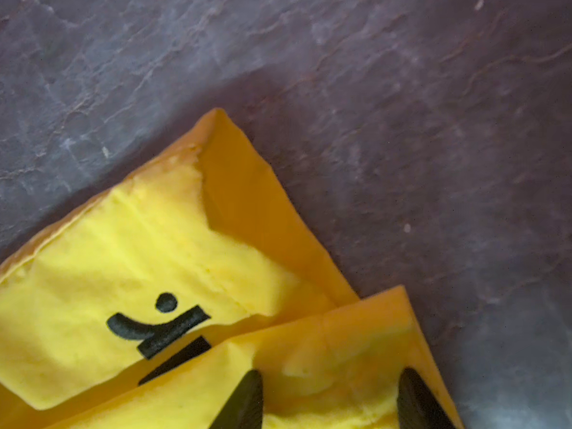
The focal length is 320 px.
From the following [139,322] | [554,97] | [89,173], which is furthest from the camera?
[89,173]

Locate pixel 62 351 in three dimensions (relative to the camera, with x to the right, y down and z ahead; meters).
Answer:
(-0.073, 0.043, 0.119)

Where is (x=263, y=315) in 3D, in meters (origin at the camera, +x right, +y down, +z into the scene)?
(-0.006, 0.029, 0.101)

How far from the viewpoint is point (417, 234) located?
0.304 feet

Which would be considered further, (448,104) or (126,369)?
(126,369)

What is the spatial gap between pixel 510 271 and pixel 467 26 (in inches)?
2.60

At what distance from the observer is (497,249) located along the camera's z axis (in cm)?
8.6

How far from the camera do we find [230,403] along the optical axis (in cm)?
8.2

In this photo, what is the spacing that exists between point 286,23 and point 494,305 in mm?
102

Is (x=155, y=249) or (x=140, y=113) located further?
(x=140, y=113)

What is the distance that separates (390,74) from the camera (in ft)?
0.302

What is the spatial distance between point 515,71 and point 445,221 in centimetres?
4.3

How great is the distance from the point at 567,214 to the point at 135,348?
136 millimetres

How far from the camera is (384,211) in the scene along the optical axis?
9.5 cm

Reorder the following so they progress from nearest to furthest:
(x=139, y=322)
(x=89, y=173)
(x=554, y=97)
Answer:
(x=554, y=97)
(x=139, y=322)
(x=89, y=173)

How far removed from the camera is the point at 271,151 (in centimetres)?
10.6

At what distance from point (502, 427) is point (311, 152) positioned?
96 mm

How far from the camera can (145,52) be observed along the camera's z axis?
119 millimetres

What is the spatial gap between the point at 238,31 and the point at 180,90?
0.090 ft

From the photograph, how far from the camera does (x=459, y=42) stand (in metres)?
0.085

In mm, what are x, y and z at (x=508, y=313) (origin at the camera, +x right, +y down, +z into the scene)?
(64, 27, 86)

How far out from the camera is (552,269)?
0.081 meters

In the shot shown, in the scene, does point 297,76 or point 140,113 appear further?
point 140,113
